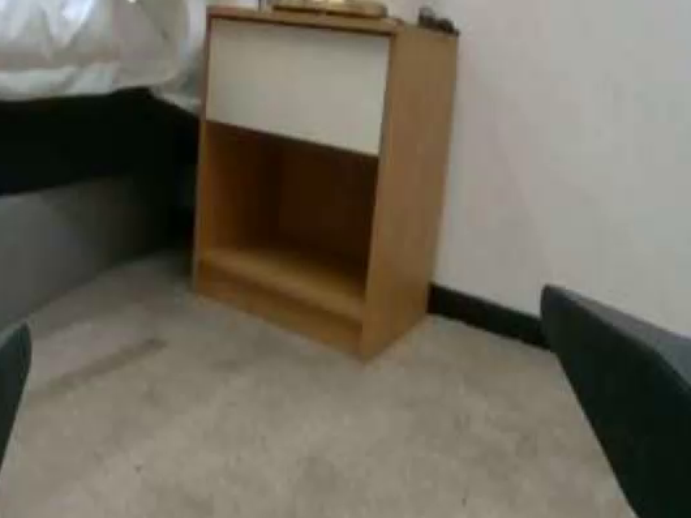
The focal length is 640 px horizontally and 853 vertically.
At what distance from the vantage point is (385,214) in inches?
44.44

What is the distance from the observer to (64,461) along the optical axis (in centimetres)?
74.4

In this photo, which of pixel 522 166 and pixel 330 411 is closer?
pixel 330 411

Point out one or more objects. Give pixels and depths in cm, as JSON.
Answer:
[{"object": "nightstand", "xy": [316, 168], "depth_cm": 146.9}]

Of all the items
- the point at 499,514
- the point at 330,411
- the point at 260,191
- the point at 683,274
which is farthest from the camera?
the point at 260,191

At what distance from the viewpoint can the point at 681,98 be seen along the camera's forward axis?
1185mm

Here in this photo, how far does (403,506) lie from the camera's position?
2.644 feet

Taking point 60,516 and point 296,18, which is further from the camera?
point 296,18

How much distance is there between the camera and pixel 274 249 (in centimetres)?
138.7

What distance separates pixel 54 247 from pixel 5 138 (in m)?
0.220

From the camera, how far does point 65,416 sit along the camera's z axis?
826 mm

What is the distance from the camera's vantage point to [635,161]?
1226 mm

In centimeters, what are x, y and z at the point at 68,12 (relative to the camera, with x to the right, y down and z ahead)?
(-42.1, -28.3, 91.8)

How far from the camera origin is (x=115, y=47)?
1.012 m

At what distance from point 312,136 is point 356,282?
0.259 metres

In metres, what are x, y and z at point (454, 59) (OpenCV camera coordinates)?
(0.204, -0.291, 1.291)

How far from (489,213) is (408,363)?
1.052ft

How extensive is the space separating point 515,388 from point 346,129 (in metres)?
0.438
